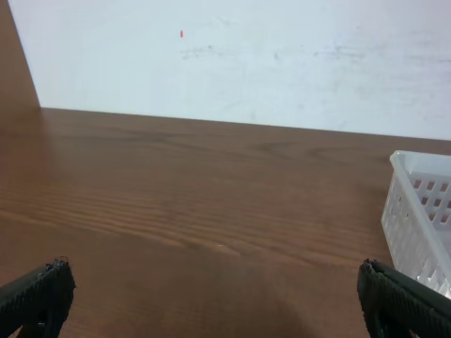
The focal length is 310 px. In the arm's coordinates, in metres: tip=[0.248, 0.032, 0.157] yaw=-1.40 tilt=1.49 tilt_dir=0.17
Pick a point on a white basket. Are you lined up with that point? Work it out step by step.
White basket: pixel (447, 210)
Going straight down, the gripper lands: below the picture
Gap right in the picture ≈ 0.268 m
Gap up in the picture ≈ 0.208 m
Picture right, in the arm's axes = (cos(yaw), sin(yaw)) = (cos(-1.40), sin(-1.40)) = (0.170, -0.985)
Picture up, in the arm's axes = (-sin(yaw), cos(yaw)) = (0.985, 0.170)
Move = gap right × picture right + gap up × picture up = 0.268 × (0.170, -0.985) + 0.208 × (0.985, 0.170) = (0.250, -0.229) m
New position = tip + move = (0.248, 0.032) + (0.250, -0.229) = (0.498, -0.197) m
Length of the move = √(0.250² + (-0.229)²) = 0.339 m
Lined up (within 0.02 m)? 0.339 ≥ 0.02, so no
